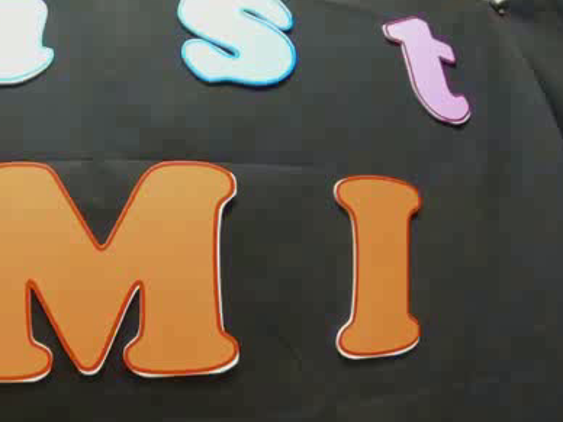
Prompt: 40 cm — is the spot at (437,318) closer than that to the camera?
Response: No.

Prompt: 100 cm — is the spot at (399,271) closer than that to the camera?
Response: Yes.

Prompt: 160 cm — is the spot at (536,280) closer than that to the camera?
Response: Yes.

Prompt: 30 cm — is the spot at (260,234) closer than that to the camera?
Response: No.

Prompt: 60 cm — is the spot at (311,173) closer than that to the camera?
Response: No.

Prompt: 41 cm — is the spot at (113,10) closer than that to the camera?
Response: No.

